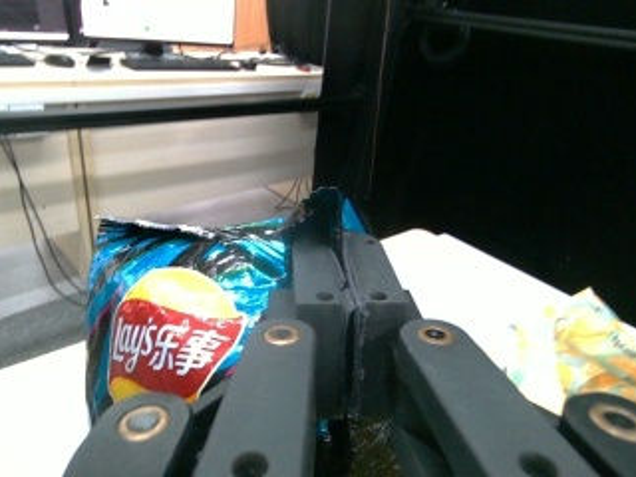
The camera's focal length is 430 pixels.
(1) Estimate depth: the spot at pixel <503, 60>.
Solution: around 54.7 in
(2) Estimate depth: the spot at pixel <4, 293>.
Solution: around 53.2 in
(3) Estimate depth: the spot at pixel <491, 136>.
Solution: around 57.7 in
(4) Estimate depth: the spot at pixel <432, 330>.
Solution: around 3.0 in
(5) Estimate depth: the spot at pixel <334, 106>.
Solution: around 57.6 in
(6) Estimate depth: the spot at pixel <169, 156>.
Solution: around 61.7 in
